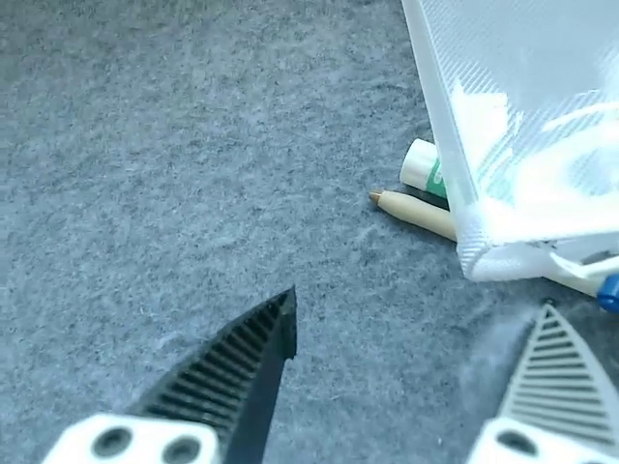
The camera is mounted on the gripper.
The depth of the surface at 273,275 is 19.9 centimetres.
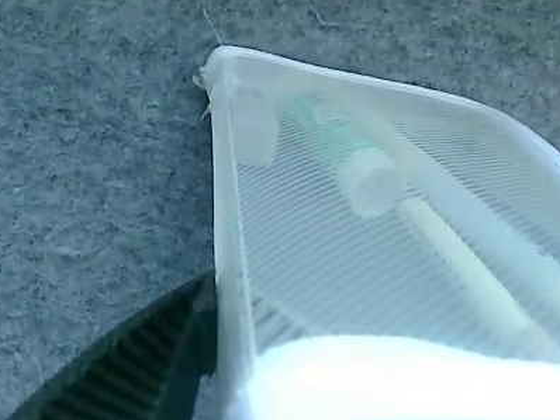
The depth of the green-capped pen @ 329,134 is 24.9 centimetres.
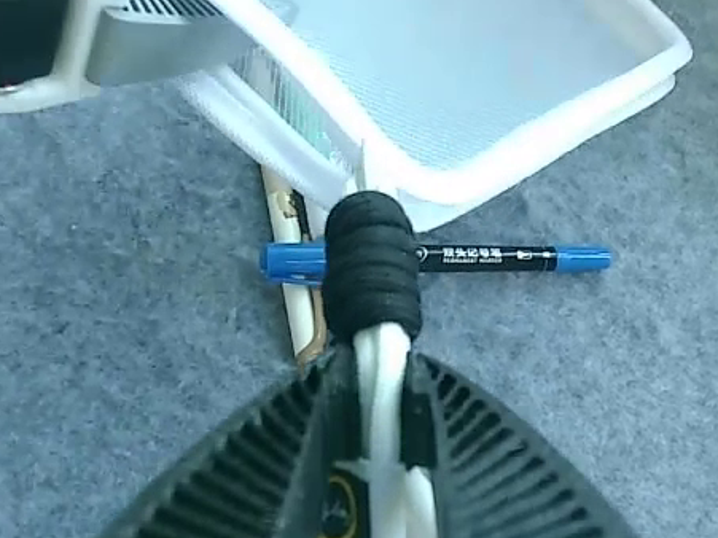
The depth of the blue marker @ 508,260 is 28.2 centimetres.
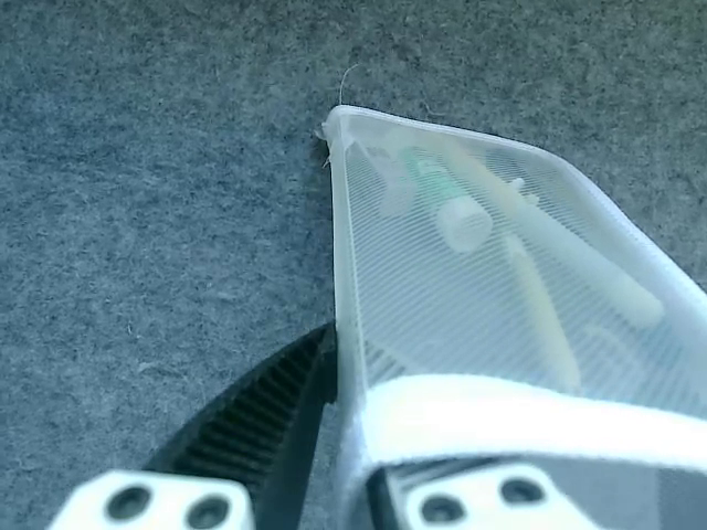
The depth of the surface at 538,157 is 27.6 centimetres.
